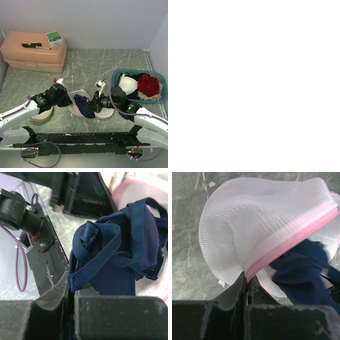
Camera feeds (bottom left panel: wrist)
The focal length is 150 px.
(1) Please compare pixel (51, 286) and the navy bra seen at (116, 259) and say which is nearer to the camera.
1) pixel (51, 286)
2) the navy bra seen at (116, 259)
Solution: 2
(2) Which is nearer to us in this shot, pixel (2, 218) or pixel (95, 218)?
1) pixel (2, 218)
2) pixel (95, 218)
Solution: 2
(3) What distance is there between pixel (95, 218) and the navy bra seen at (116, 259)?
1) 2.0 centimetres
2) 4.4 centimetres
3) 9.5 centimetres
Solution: 3
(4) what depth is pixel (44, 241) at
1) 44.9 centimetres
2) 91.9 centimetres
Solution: 1
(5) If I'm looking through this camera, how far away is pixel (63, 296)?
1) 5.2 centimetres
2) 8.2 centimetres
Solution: 2
